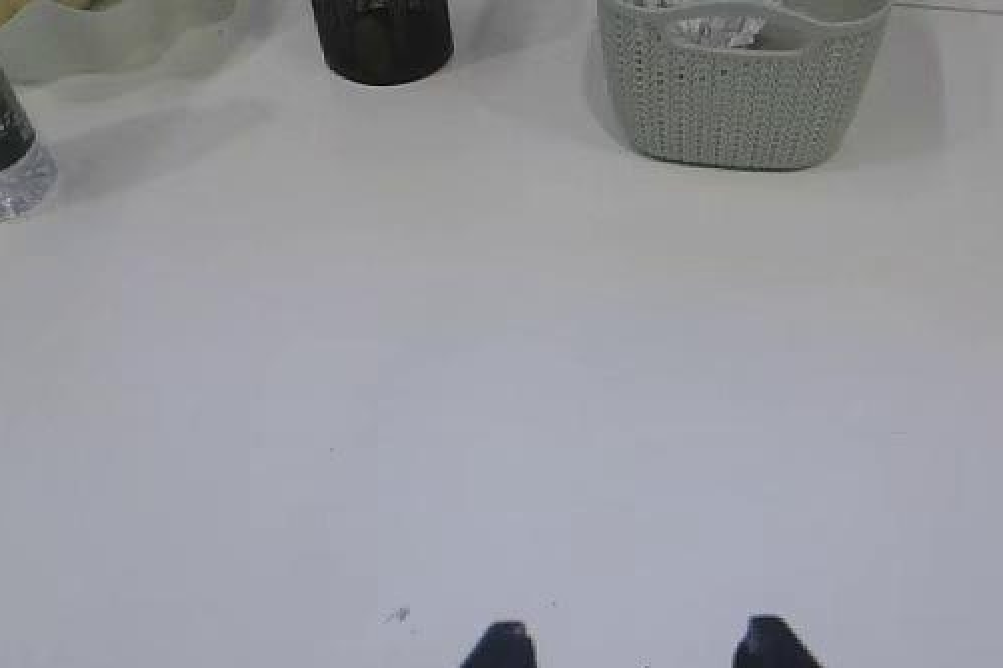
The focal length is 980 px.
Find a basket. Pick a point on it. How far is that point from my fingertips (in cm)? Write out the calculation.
Where the fingertips would meet: pixel (628, 646), depth ~ 12.1 cm
Basket: pixel (745, 91), depth ~ 49.5 cm
Forward = object depth - fingertip depth = 49.5 - 12.1 = 37.4 cm
Right of the fingertips ~ 5.5 cm
Down from the fingertips ~ -20.2 cm
Straight-line distance = sqrt(forward**2 + right**2 + down**2) = sqrt(37.4**2 + 5.5**2 + (-20.2)**2) = 42.9 cm
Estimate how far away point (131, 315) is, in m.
0.466
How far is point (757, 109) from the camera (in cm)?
50.5
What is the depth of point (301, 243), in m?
0.501
